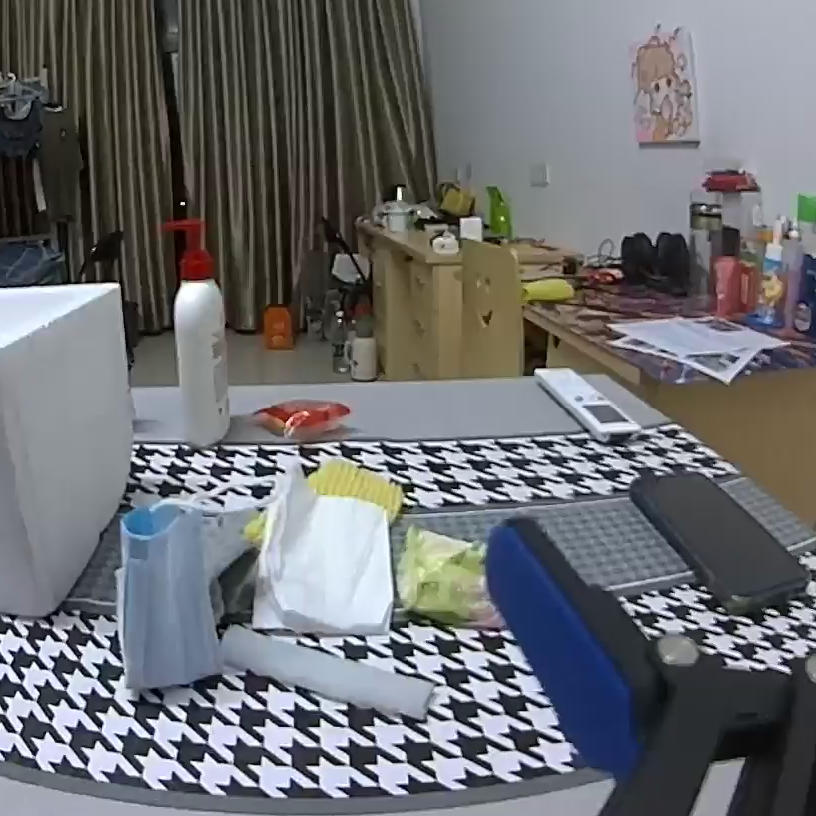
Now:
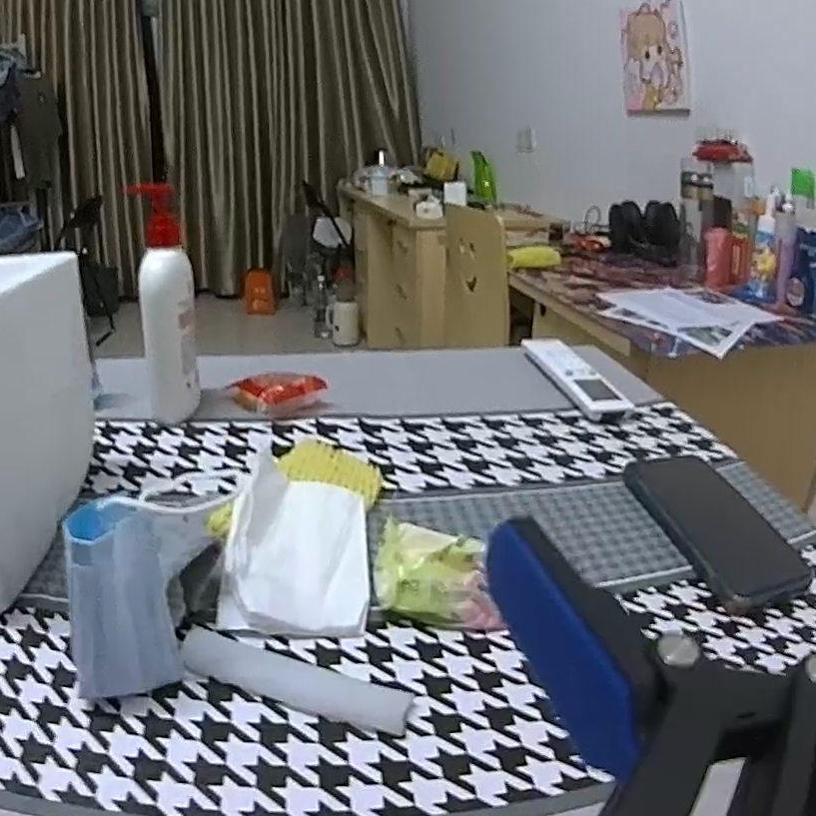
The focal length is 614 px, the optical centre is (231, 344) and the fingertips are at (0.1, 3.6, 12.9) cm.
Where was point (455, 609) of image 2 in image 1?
[473, 608]
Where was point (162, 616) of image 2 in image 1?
[204, 615]
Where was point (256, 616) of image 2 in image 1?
[289, 615]
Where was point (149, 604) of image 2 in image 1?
[193, 603]
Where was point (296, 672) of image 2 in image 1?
[326, 665]
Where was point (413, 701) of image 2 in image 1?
[434, 690]
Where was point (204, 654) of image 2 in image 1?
[241, 650]
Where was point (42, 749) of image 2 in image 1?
[90, 735]
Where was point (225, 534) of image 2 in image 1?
[259, 543]
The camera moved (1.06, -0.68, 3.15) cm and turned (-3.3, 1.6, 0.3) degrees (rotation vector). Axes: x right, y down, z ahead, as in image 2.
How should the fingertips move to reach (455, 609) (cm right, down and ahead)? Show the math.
Same point in image 1: (473, 608)
Lens distortion: too large to triangulate
Depth by eye ≈ 26.7 cm
Right of the camera ≈ 11.0 cm
Down from the camera ≈ 13.0 cm
From the fingertips = (right, down, depth) − fingertips = (11.0, 13.0, 26.7) − (0.1, 3.6, 12.9) = (10.9, 9.4, 13.8) cm
Between the fingers? no
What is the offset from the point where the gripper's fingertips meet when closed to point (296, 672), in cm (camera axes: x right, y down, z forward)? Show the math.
Same point in image 1: (326, 665)
Lens distortion: significant, but it mostly cancels in the depth
With the camera's turn undone = (326, 665) rotated by (3.3, -1.6, -0.3) degrees = (308, 620)
Disparity in y = 620 − 672 = -52 px
Pixels from centre = 620 − 344 = 276 px
Depth = (focal length × move down − pixels from centre × move ahead) ÷ disparity = (614 × (-0.68) − 276 × 3.15) ÷ (-52) = (-417.52 − 869.4) ÷ (-52) = -1286.92 ÷ (-52) = 24.7 cm
Right of the camera ≈ 2.9 cm
Down from the camera ≈ 14.7 cm
From the fingertips = (right, down, depth) − fingertips = (2.9, 14.7, 24.7) − (0.1, 3.6, 12.9) = (2.8, 11.1, 11.8) cm
Between the fingers? no
